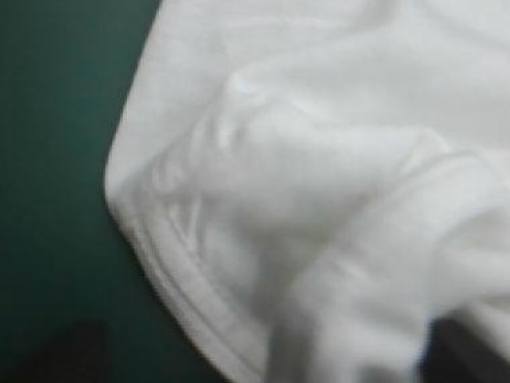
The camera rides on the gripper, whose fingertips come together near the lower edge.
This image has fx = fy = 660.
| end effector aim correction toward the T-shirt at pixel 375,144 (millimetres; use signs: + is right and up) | +20, +36 |
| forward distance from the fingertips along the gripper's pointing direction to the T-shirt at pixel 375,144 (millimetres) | 21 |
